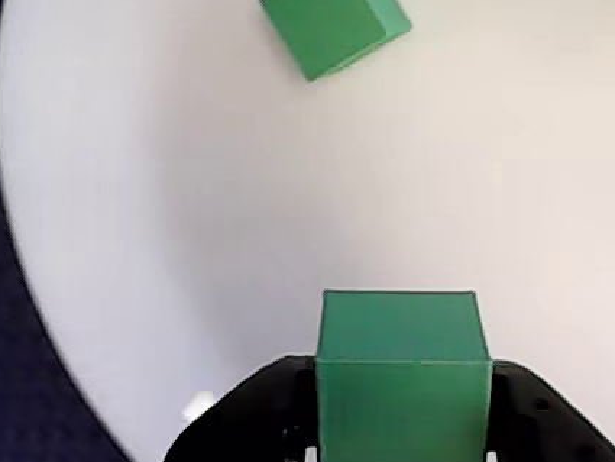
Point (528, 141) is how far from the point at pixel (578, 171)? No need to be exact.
The segment joining the point at pixel (578, 171) and point (528, 141) has a length of 14 mm.
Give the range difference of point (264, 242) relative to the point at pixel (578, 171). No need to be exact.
The front-to-back separation from the point at pixel (578, 171) back to point (264, 242) is 38 mm.
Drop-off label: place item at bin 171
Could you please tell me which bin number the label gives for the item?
Bin 171
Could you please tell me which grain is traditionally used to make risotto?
Short-grain rice, such as arborio
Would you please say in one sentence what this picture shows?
The picture shows a close view from a gripper holding a green block above a pale, round-edged surface, with a second green block nearby.
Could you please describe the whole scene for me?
A dark gripper is holding a green block over a smooth white surface with a curved edge. Another green block lies on the surface near the top of the view. A dark area can be seen beyond the edge on the left, and a small pale object sits near the gripper.
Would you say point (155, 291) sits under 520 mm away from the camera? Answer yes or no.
Yes.
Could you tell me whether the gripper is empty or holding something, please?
The gripper is holding something.
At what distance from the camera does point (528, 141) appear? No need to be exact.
The camera sees point (528, 141) at a depth of 182 mm.
